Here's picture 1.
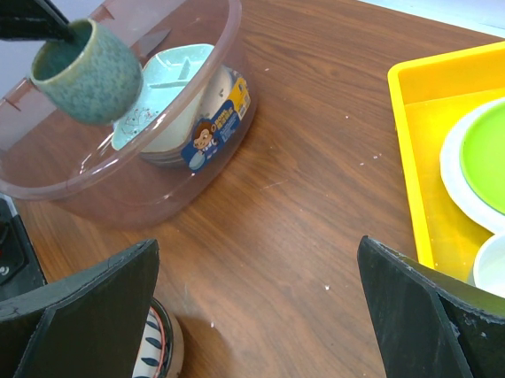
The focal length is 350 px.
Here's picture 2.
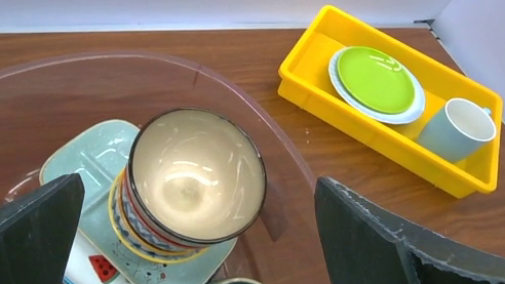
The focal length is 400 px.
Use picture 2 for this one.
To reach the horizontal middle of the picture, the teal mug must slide left.
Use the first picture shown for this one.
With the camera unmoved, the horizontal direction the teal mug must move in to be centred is right.
